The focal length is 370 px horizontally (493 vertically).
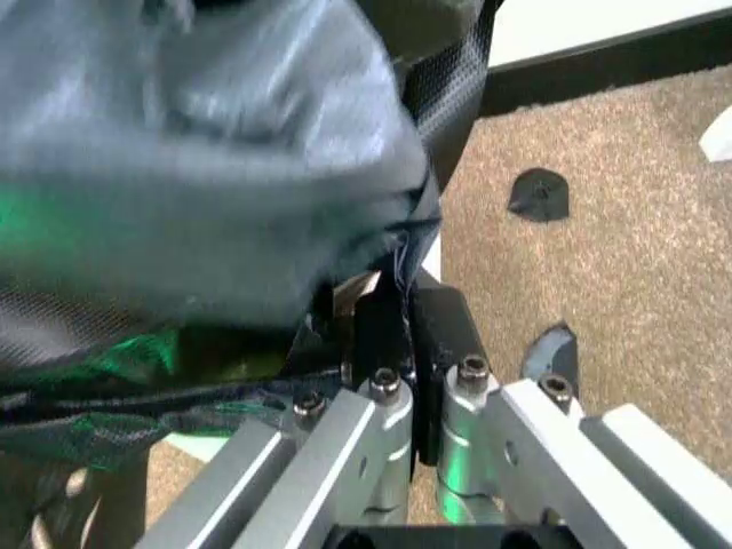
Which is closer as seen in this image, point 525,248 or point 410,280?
point 410,280

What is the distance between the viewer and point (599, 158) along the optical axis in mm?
419

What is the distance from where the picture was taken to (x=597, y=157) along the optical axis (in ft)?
1.383

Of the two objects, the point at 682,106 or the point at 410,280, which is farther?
the point at 682,106

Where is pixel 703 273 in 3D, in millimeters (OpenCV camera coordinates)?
(310, -2, 333)

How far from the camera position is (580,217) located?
395 millimetres

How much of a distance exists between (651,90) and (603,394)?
12.03 inches

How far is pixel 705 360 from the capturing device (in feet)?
0.987

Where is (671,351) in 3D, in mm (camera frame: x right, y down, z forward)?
(262, 48, 311)

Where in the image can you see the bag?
(196, 150)

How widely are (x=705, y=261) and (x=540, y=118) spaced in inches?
8.41

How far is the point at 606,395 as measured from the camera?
1.013ft

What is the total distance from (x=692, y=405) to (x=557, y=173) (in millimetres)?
219

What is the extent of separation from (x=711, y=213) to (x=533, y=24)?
229 millimetres

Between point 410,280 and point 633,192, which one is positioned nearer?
point 410,280

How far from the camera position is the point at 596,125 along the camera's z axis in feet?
1.446

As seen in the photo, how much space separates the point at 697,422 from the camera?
283 millimetres

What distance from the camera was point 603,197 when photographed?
397 millimetres
